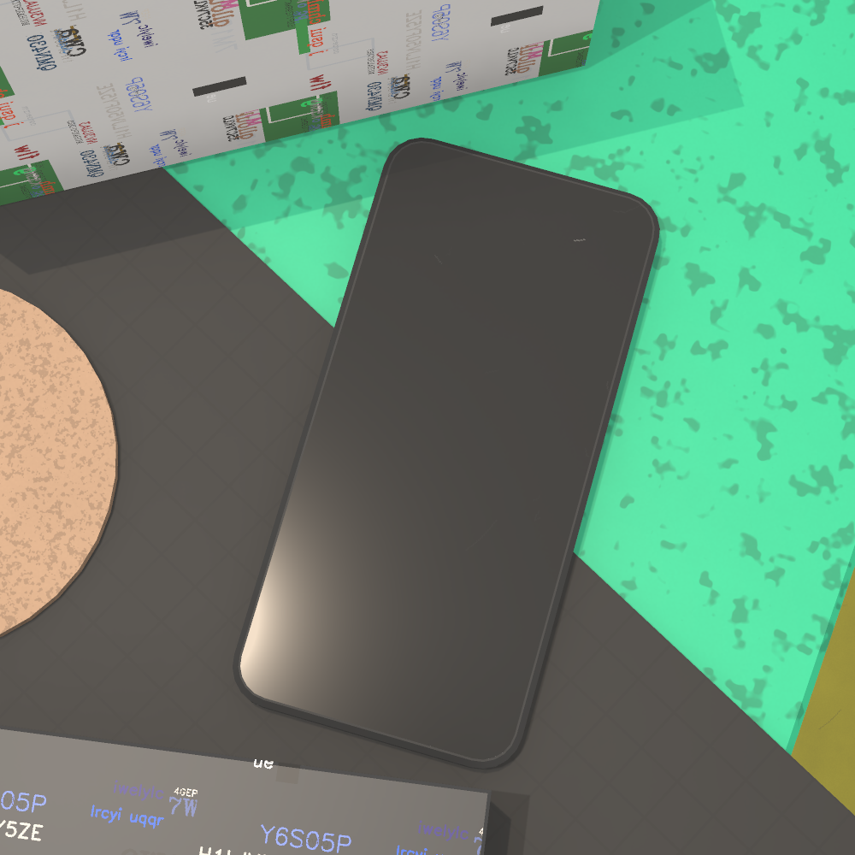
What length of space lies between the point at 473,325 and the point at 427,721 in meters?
0.098

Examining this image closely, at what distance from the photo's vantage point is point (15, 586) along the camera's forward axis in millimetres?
502

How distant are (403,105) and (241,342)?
7.4cm

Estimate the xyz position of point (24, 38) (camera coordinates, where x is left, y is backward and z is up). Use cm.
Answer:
(8.5, -43.3, 8.2)

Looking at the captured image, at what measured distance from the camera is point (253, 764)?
18.01 inches

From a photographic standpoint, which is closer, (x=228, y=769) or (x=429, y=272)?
(x=228, y=769)

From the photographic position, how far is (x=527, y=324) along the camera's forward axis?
1.681 ft

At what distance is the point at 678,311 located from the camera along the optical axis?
1.722 ft

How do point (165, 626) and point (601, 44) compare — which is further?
point (601, 44)

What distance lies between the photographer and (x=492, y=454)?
506mm

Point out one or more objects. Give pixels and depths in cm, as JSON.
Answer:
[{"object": "phone", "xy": [448, 454], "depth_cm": 50.6}]

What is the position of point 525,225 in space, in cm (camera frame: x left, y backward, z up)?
(-2.5, -51.8, 5.1)

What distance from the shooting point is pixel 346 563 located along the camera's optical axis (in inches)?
19.68

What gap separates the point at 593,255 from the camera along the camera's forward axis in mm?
516

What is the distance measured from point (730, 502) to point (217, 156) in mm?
158

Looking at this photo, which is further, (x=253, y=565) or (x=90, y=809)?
(x=253, y=565)

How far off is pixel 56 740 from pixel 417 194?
0.163 metres

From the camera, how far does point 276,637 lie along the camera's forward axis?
0.496m
